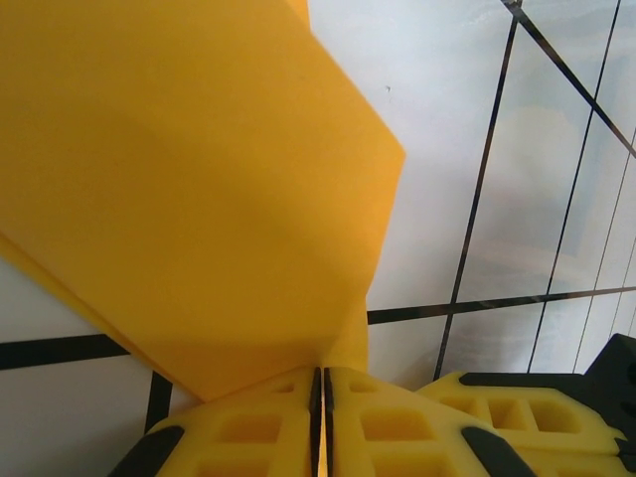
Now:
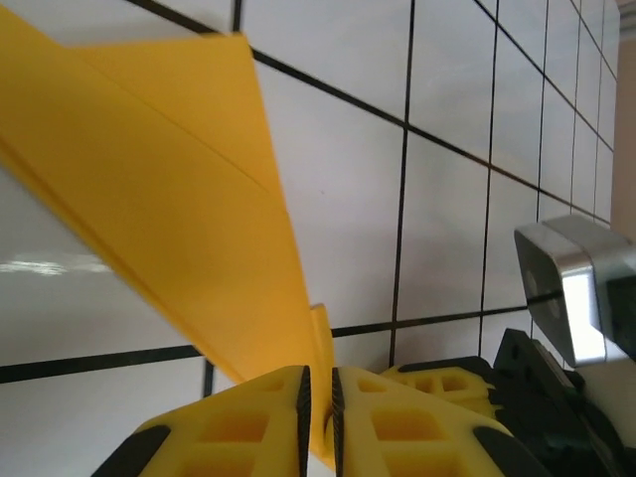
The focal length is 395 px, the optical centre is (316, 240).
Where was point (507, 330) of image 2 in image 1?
[614, 336]
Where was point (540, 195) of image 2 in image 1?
[633, 154]
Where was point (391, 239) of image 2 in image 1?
[466, 186]
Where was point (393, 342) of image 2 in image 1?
[447, 331]
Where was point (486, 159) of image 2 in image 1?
[591, 93]
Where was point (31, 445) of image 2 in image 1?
out of view
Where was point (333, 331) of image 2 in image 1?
[370, 315]
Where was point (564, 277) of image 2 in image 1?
out of view
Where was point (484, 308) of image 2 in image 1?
[550, 292]
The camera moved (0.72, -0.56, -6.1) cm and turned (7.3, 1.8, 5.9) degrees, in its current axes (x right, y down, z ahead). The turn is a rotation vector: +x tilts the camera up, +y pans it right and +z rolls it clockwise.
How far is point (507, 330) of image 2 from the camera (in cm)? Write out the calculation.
Match in image 1: (614, 336)
Lens distortion: small
With the camera's turn undone = (614, 336) rotated by (-7.3, -1.8, -5.9) degrees = (616, 357)
Shift in x = 616 - 507 = 109 px
Pixels from centre = 616 - 316 = 300 px
Depth = (focal length * move right - pixels from centre * move ahead) / shift = (395 * 0.72 - 300 * (-6.1)) / 109 = (284.4 - (-1830)) / 109 = 2114.4 / 109 = 19.4 cm
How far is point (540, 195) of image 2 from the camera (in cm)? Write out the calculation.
Match in image 1: (633, 154)
Lens distortion: small
With the camera's turn undone = (633, 154) rotated by (-7.3, -1.8, -5.9) degrees = (599, 177)
Shift in x = 599 - 540 = 59 px
Pixels from centre = 599 - 316 = 283 px
Depth = (focal length * move right - pixels from centre * move ahead) / shift = (395 * 0.72 - 283 * (-6.1)) / 59 = (284.4 - (-1726.3)) / 59 = 2010.7 / 59 = 34.1 cm
